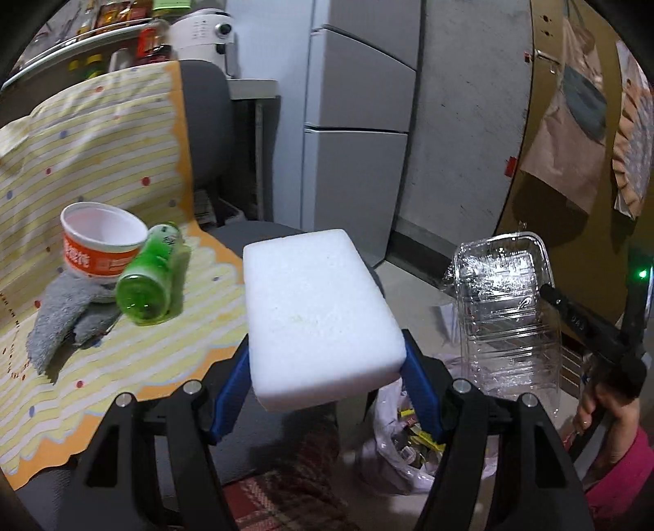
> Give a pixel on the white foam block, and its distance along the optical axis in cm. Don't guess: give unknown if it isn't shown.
x=319, y=314, 11.1 cm
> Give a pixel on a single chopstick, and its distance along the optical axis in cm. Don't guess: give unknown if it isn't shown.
unknown
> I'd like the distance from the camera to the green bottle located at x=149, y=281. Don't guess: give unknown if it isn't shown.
Looks like 21.6 cm.
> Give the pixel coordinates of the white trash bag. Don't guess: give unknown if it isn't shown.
x=404, y=445
